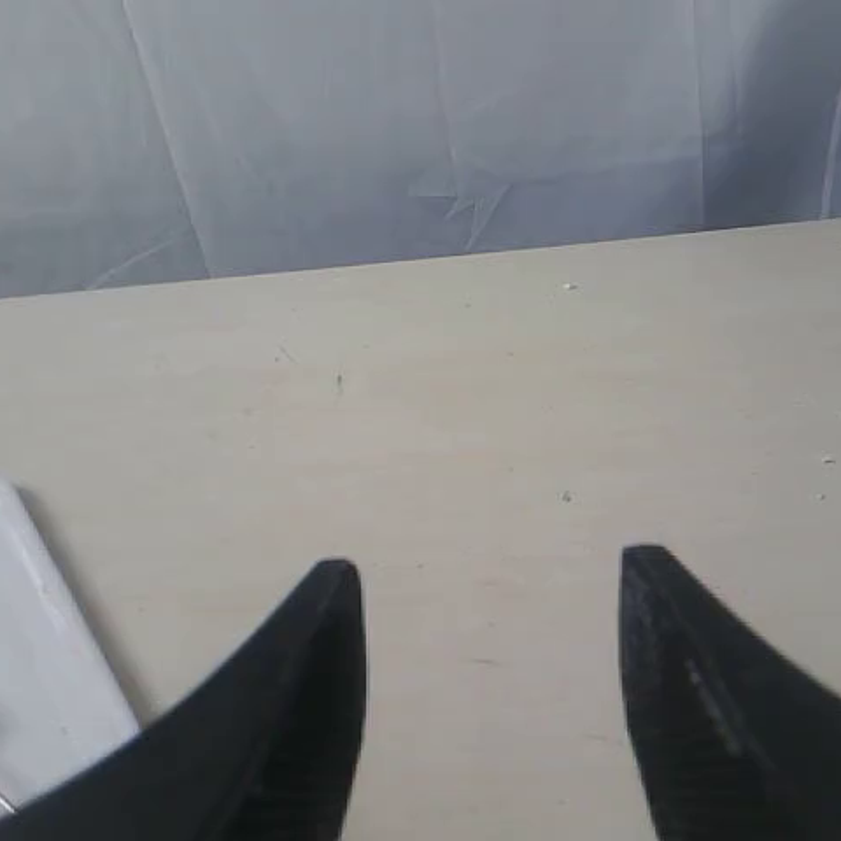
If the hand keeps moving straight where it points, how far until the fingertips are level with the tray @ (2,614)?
about 21.1 centimeters

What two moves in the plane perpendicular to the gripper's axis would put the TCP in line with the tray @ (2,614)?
left 20.1 centimeters, then down 14.3 centimeters

